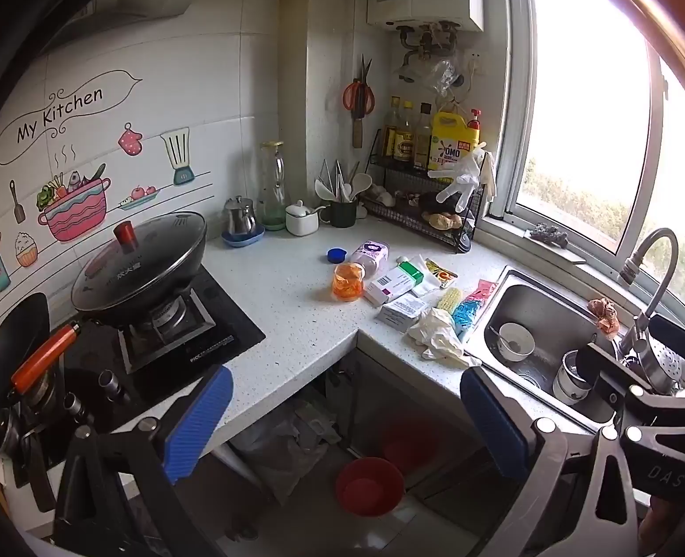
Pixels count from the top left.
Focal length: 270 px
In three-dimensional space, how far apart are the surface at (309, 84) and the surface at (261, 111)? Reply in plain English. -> Close to 17.4 cm.
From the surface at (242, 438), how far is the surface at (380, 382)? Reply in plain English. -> The distance is about 40.3 cm.
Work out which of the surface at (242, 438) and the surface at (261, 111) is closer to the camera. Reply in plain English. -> Going with the surface at (242, 438).
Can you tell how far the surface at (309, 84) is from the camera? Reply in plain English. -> Maybe 59.6 cm.
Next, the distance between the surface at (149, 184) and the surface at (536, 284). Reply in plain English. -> Best guess: 108.4 cm.
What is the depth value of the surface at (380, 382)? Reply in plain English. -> I'd estimate 52.2 cm.
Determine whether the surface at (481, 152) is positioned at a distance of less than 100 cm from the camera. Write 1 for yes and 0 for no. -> 1
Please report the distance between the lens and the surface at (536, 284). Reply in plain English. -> Depth: 61.9 cm.
